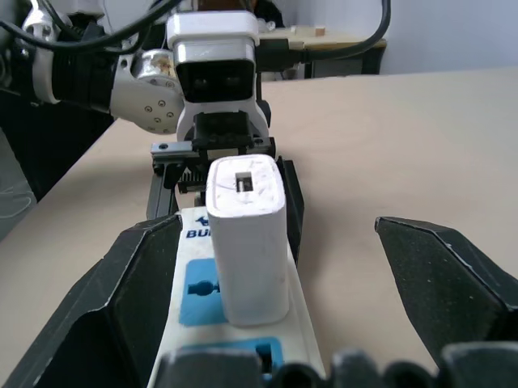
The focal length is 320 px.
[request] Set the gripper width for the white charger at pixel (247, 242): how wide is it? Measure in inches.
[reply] 1
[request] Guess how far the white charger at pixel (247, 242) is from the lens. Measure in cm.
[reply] 10
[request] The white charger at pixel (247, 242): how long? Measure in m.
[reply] 0.06
